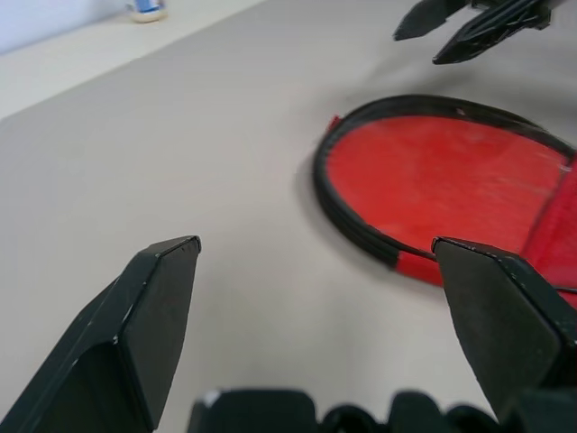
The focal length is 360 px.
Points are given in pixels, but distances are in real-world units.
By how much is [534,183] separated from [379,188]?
0.111 metres

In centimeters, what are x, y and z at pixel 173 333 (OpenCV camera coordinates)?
(-2.5, 2.6, 7.8)

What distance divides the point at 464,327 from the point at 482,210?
0.174 meters

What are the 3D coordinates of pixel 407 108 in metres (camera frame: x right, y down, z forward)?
(0.105, -0.097, 0.313)

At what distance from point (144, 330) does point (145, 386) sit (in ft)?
0.034

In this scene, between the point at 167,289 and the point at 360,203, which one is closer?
the point at 167,289

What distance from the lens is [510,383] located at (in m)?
0.069

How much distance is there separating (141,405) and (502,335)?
71mm

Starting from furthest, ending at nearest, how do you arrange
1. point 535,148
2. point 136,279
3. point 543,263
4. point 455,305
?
point 535,148 → point 543,263 → point 455,305 → point 136,279

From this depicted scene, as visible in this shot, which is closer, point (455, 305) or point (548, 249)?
point (455, 305)

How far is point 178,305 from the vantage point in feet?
0.271

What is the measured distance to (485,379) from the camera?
3.00 inches

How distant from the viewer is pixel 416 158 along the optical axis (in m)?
0.272

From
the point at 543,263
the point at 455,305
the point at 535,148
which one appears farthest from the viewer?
the point at 535,148

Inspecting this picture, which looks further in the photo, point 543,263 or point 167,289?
point 543,263

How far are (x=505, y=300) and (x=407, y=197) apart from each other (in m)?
0.177

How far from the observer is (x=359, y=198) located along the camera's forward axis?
240 millimetres

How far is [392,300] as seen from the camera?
7.78 inches

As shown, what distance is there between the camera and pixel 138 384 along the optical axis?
0.206 ft

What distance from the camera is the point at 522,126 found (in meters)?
0.291

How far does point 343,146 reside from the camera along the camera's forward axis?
28.1cm

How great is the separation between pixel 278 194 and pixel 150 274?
20.0 centimetres

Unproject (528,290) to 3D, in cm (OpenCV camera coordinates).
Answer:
(4.6, 1.4, 6.8)
